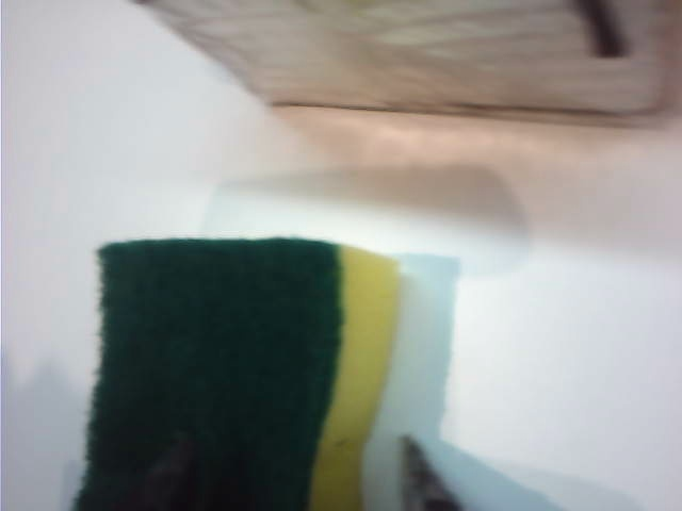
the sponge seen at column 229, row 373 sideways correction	left: 1.5 cm
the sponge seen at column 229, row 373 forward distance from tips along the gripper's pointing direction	0.7 cm
